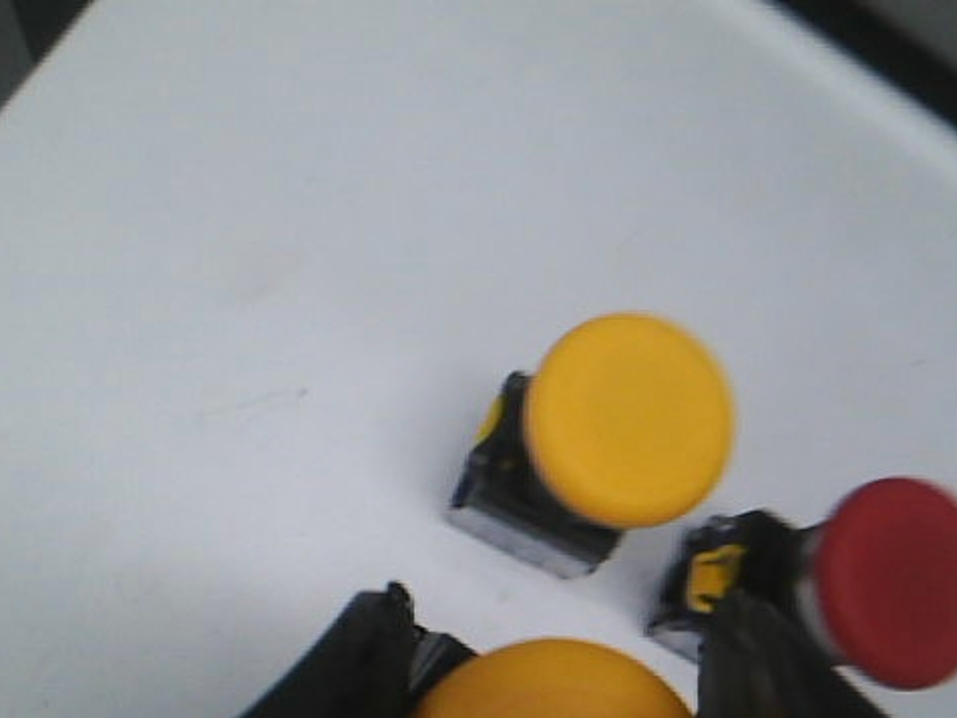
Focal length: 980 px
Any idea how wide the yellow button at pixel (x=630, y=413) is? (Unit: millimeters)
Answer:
37 mm
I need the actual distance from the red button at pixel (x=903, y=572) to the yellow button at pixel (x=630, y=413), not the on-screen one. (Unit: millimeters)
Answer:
56 mm
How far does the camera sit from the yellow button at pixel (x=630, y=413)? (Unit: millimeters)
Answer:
166 mm
